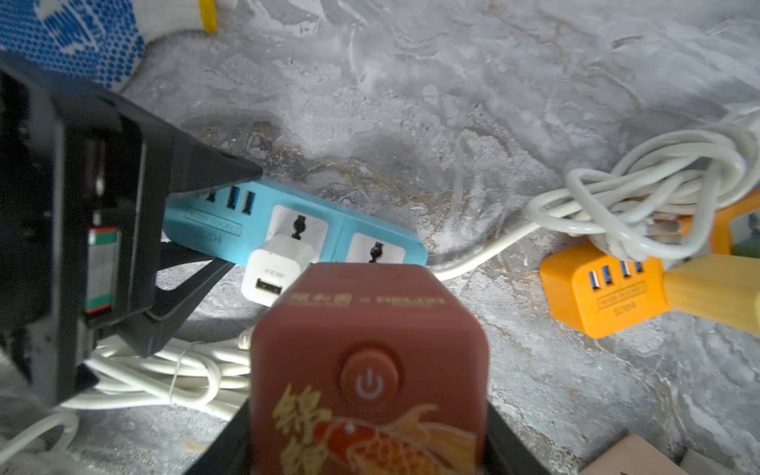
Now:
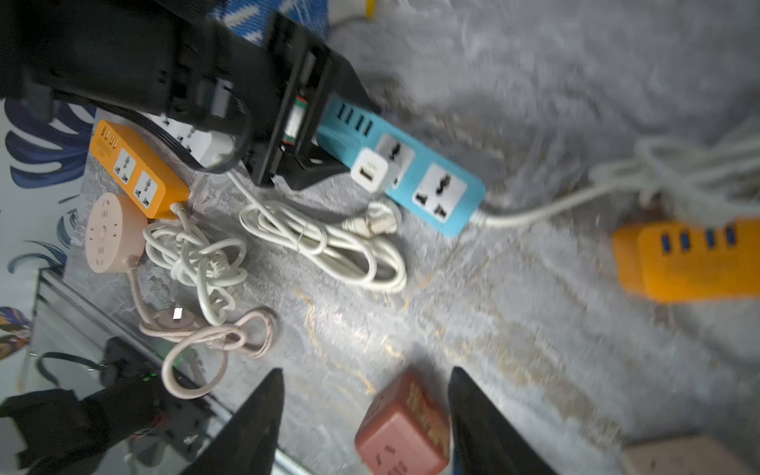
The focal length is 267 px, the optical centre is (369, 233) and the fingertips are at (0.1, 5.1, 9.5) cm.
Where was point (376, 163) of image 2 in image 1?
[280, 267]
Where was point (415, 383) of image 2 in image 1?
out of view
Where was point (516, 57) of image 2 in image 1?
[419, 90]
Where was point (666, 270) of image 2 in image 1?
[597, 305]
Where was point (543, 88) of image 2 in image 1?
[452, 125]
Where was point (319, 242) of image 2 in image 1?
[205, 382]
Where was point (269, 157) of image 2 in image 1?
[60, 351]
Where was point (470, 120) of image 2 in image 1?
[381, 169]
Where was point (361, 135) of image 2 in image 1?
[240, 214]
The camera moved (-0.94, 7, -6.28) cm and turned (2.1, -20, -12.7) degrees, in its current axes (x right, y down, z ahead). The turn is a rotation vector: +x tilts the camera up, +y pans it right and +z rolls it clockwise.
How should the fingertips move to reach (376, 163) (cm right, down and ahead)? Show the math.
Same point in image 1: (280, 267)
Lens distortion: small
Without the rotation = (280, 267) rotated by (-2.1, 20, 12.7) degrees = (369, 265)
Disparity in y = 265 − 163 = 102 px
Pixels from centre = 265 − 233 = 32 px
Depth = (focal length × move down − pixels from centre × move ahead) ÷ disparity = (267 × 7 − 32 × (-6.28)) ÷ 102 = (1869 − (-200.96)) ÷ 102 = 2069.96 ÷ 102 = 20.3 cm
Right of the camera ≈ 0.5 cm
Down from the camera ≈ -5.0 cm
Offset = (right, down, depth) − fingertips = (0.5, -5.0, 20.3) − (0.1, 5.1, 9.5) = (0.4, -10.1, 10.8) cm
Would closing now pinch that exact spot? no
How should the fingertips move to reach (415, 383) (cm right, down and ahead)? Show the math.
Same point in image 1: out of view, so can't triangulate
Estimated depth ≈ 24.3 cm
Right of the camera ≈ 4.2 cm
Down from the camera ≈ 12.8 cm
Offset = (right, down, depth) − fingertips = (4.2, 12.8, 24.3) − (0.1, 5.1, 9.5) = (4.1, 7.7, 14.8) cm
Would closing now pinch that exact spot? no
